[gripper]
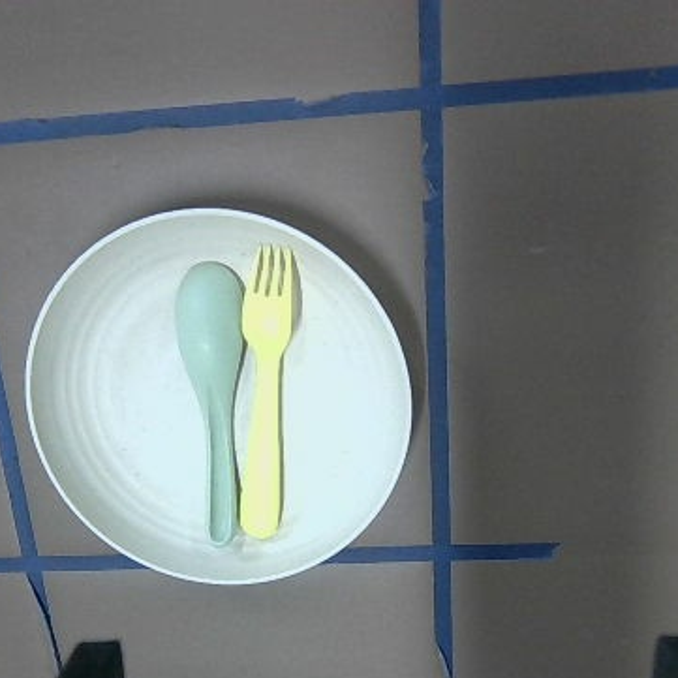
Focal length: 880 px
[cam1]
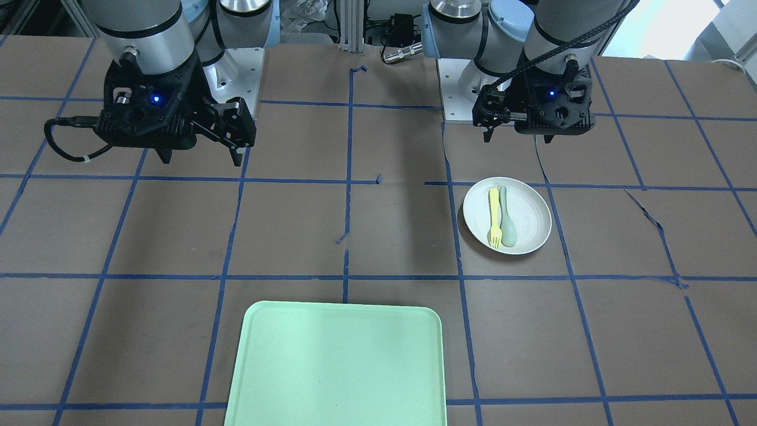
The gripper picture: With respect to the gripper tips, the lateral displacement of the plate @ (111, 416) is 13.5 cm left.
